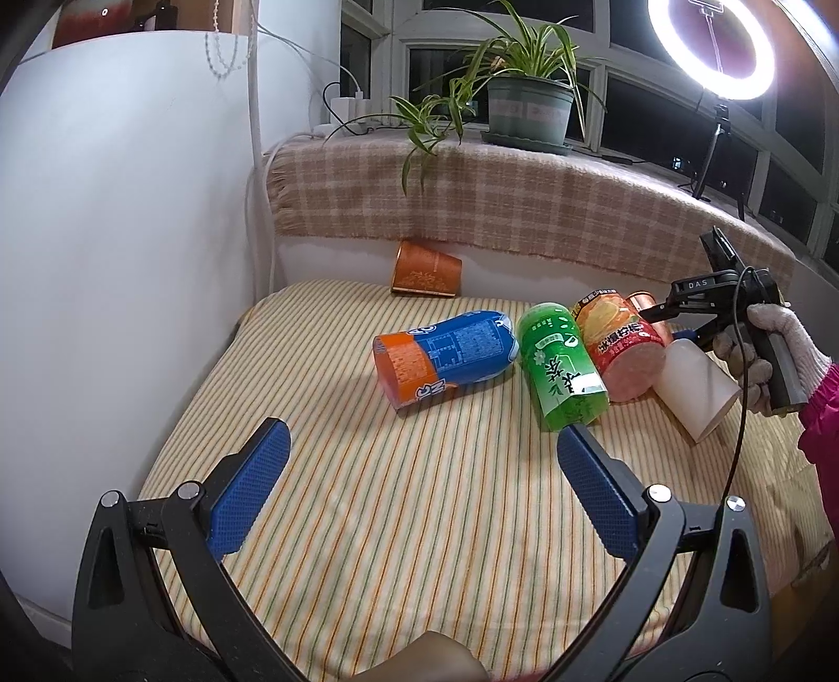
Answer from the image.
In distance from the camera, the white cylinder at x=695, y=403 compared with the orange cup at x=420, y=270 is closer.
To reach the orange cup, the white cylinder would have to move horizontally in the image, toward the left.
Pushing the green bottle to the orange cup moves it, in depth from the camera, farther
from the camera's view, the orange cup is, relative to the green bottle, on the left.
